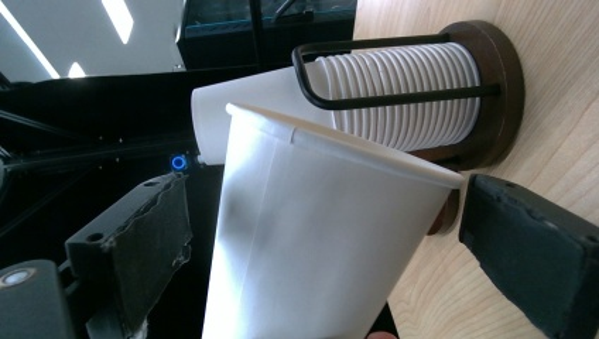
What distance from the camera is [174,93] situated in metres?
1.36

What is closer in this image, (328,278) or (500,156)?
(328,278)

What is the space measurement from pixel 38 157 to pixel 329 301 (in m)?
1.95

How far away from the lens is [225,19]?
1.47m

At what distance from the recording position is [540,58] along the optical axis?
6.55 inches

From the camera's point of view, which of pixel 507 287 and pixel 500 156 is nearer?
pixel 507 287

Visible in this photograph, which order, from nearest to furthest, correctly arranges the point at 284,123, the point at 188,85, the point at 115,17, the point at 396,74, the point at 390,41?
the point at 284,123 < the point at 396,74 < the point at 390,41 < the point at 188,85 < the point at 115,17

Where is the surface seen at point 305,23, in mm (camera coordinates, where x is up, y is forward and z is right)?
(655, 1375, 33)

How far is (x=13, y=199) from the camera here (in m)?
1.50

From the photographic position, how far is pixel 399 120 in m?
0.20

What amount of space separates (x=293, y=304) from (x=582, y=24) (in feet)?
0.59

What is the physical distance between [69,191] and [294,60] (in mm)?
1784

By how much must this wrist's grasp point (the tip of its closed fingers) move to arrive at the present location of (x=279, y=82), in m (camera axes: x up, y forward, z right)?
(0.062, 0.083, -0.021)

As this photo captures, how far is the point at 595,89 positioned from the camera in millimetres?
141

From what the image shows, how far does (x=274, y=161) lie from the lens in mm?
77

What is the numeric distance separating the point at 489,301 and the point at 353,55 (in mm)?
215

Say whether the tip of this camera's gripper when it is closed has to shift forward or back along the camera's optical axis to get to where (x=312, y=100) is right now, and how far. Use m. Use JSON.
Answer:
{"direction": "forward", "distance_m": 0.064}

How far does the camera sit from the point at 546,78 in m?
0.16

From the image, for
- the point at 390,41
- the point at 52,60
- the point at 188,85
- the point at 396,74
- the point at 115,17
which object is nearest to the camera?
the point at 396,74

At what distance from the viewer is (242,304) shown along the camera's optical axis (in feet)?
0.30

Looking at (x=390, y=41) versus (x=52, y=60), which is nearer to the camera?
(x=390, y=41)

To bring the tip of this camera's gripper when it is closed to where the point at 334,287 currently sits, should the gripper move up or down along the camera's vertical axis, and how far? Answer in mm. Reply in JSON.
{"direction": "down", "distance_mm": 26}

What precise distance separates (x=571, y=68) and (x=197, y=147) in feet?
4.75

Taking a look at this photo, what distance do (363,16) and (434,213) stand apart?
0.40 meters

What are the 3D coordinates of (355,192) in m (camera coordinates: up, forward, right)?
(-0.006, 0.074, 0.014)

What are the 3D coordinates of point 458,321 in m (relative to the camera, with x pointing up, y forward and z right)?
(-0.145, 0.290, 0.152)

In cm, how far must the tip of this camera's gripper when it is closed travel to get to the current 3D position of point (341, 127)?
8.9
